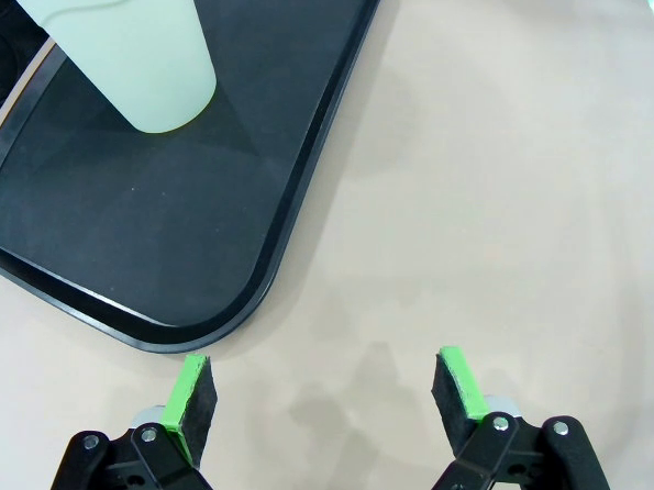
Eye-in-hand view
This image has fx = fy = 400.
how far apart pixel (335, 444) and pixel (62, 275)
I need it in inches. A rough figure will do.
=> Around 7 inches
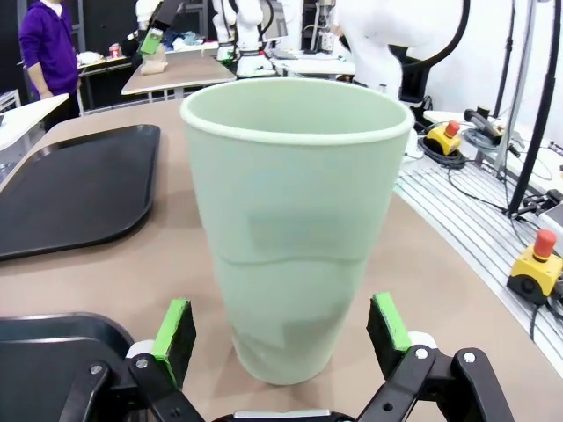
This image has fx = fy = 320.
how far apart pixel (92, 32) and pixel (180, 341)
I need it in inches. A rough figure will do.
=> Around 181 inches
